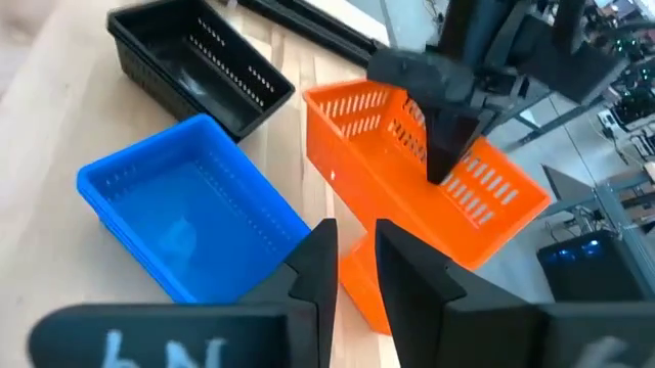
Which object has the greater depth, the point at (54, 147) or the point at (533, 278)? The point at (533, 278).
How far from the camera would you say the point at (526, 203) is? 24.1 cm.
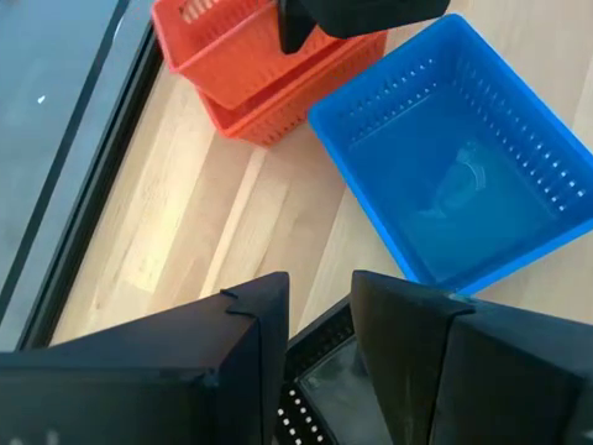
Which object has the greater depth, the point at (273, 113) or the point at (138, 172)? The point at (138, 172).
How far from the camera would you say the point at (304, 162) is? 34.6 cm.
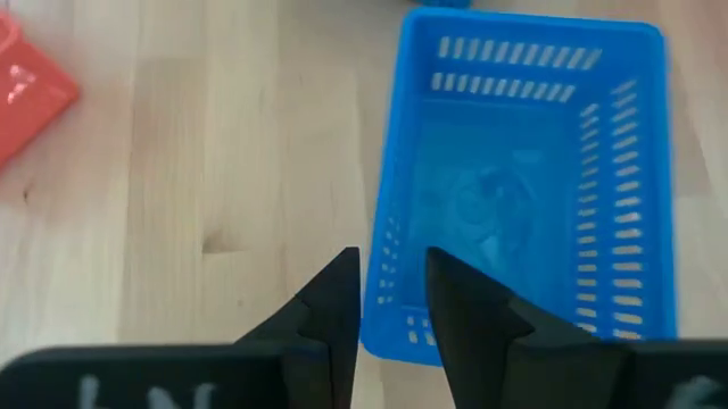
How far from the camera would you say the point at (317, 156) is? 21.4 cm.
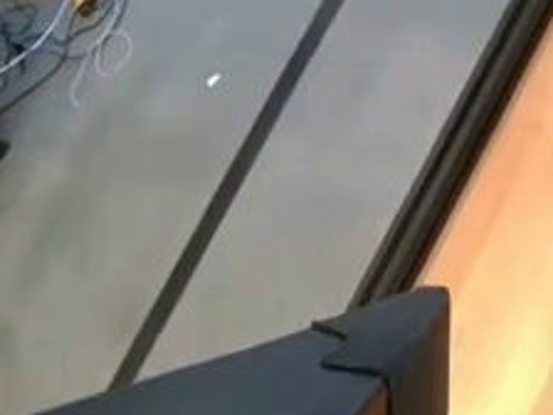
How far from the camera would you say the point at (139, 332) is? 206.3 cm.
